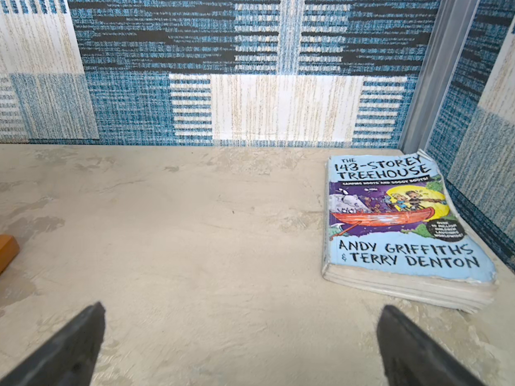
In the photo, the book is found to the right of the gripper.
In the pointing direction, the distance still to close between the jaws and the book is 171 mm.
